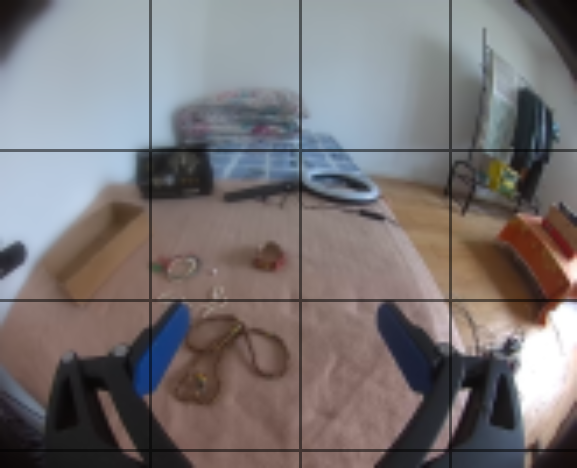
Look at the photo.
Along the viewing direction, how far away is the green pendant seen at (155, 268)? about 36.0cm
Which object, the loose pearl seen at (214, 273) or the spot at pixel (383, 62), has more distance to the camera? the spot at pixel (383, 62)
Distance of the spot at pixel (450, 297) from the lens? about 71.7cm
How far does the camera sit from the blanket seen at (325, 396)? about 21.1cm
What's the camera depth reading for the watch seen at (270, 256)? about 40.4cm
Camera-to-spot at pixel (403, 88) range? about 126.4cm
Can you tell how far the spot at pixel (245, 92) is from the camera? about 100.9cm
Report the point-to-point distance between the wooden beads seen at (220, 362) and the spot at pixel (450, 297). about 91.9cm
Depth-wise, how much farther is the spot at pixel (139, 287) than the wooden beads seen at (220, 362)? about 8.4cm
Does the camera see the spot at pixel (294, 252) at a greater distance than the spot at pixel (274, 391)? yes
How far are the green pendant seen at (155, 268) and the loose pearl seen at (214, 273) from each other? about 12.0cm
